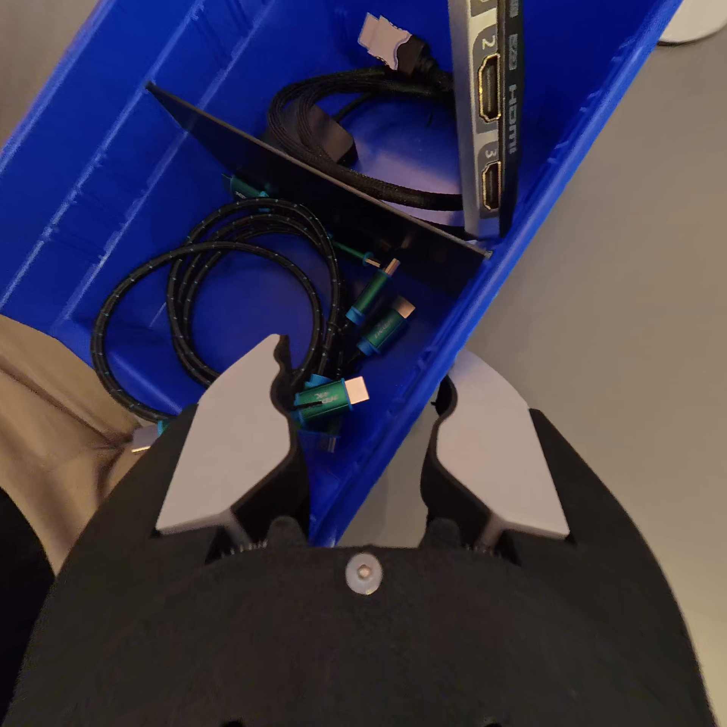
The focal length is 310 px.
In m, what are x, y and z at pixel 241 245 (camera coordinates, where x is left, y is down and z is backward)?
(0.073, -0.071, -0.183)

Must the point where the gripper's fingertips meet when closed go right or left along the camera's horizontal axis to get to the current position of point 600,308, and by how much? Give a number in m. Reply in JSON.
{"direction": "right", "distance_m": 0.138}

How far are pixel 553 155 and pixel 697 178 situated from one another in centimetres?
13.3

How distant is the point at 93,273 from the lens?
17.6 cm

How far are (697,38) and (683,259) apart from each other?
5.47 inches

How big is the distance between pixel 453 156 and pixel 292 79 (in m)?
0.120

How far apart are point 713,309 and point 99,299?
351 millimetres

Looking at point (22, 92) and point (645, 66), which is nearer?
point (645, 66)

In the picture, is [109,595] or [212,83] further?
[212,83]

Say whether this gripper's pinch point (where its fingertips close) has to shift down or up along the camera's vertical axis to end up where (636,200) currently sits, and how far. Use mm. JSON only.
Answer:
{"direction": "up", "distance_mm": 86}

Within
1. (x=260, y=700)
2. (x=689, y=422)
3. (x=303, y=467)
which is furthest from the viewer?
(x=689, y=422)

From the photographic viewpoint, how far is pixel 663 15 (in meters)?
0.091

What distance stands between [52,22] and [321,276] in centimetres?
40.1

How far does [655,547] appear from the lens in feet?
0.516

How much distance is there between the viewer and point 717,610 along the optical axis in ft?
0.488

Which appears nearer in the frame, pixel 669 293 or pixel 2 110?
pixel 669 293

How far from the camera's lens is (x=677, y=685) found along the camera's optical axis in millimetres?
42

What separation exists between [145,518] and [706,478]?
0.794ft

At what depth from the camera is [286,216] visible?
18.1 centimetres

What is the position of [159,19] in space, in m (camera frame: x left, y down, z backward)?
(0.097, -0.164, -0.146)

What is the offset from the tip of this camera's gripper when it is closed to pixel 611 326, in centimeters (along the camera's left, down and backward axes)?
(-14.2, -1.1, -3.2)

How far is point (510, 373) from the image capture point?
0.182 meters

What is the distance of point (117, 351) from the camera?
0.175m

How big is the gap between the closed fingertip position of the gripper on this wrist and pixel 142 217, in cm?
15.6

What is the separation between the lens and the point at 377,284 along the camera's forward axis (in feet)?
0.551

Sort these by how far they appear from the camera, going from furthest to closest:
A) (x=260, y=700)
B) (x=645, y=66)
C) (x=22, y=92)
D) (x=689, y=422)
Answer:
1. (x=22, y=92)
2. (x=645, y=66)
3. (x=689, y=422)
4. (x=260, y=700)

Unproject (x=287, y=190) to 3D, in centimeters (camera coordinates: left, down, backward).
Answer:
(4.2, -9.6, -17.0)
